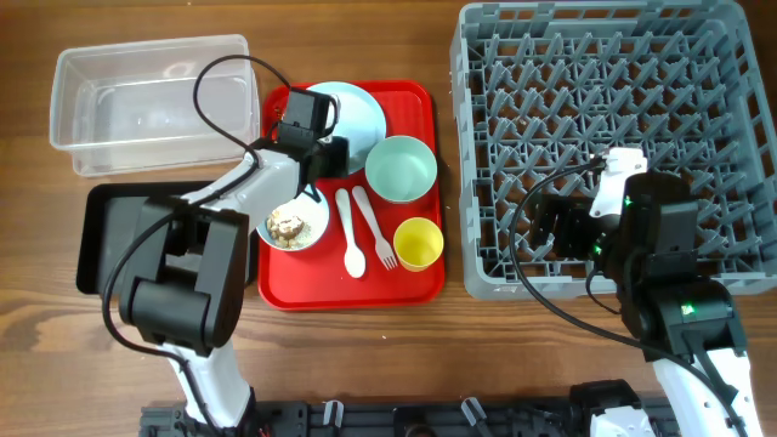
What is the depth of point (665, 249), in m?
0.509
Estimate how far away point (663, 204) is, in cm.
49.0
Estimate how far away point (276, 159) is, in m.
0.645
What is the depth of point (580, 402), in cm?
70.2
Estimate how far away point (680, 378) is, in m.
0.465
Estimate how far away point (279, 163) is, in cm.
63.7
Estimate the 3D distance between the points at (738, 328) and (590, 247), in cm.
17.2
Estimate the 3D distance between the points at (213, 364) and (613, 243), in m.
0.431
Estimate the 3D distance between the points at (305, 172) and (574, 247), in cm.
33.5
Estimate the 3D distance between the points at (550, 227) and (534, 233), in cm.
2.0
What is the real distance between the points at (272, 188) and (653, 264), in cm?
39.3
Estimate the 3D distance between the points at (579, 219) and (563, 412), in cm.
27.5
